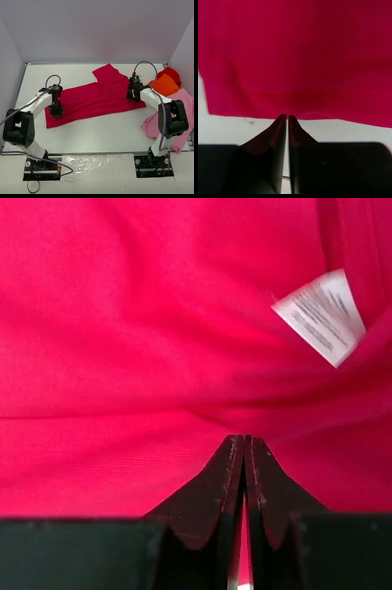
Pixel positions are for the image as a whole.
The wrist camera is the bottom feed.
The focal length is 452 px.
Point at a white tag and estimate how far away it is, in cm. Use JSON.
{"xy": [321, 316], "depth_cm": 15.8}
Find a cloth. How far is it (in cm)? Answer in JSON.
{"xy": [111, 281], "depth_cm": 16.9}
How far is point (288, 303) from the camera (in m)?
0.15
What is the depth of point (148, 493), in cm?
18.4
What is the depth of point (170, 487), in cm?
18.2
